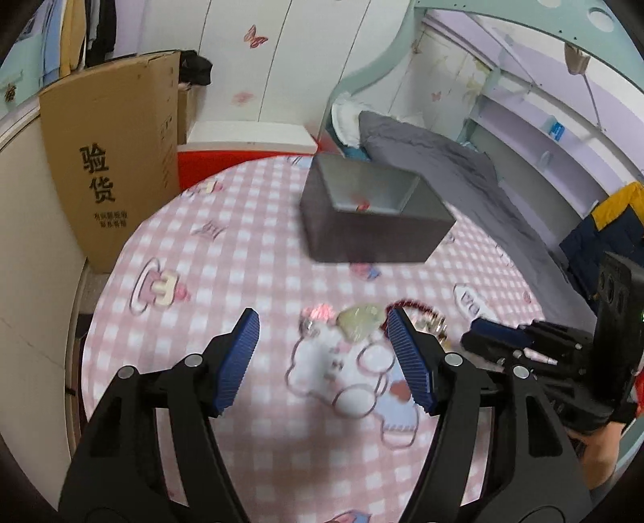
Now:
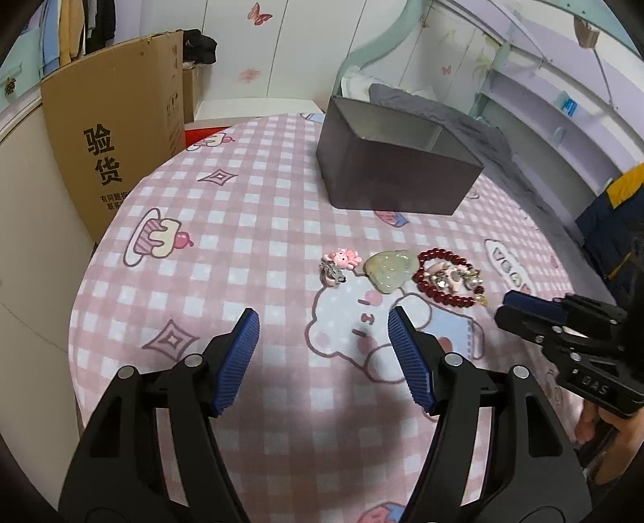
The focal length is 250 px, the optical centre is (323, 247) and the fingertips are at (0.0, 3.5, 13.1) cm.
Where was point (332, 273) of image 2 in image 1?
[309, 326]
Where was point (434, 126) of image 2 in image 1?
[412, 178]
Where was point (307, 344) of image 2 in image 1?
[287, 386]
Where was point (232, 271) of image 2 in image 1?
[225, 324]
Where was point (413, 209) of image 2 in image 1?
[388, 259]
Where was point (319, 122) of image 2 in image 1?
[305, 169]
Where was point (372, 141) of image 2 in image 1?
[347, 212]
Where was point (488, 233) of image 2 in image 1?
[459, 278]
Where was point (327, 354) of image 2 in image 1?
[303, 394]
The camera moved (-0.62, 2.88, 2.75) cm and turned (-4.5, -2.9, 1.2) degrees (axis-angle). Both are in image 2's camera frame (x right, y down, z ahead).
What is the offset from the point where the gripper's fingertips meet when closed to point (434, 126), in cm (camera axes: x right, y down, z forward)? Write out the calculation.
Match in image 1: (412, 178)
Lens distortion: too large to triangulate
Estimated depth ≈ 24.6 cm
Right of the camera ≈ 13.0 cm
Down from the camera ≈ -14.2 cm
From the fingertips = (right, down, depth) − fingertips = (13.0, -14.2, 24.6) − (0.0, 3.5, 13.1) = (13.0, -17.7, 11.5) cm
Between the fingers? no
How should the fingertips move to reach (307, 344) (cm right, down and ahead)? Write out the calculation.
Match in image 1: (287, 386)
Lens distortion: too large to triangulate
Estimated depth ≈ 12.8 cm
Right of the camera ≈ -0.9 cm
Down from the camera ≈ 5.3 cm
From the fingertips = (right, down, depth) − fingertips = (-0.9, 5.3, 12.8) − (0.0, 3.5, 13.1) = (-0.9, 1.8, -0.3) cm
Between the fingers? maybe
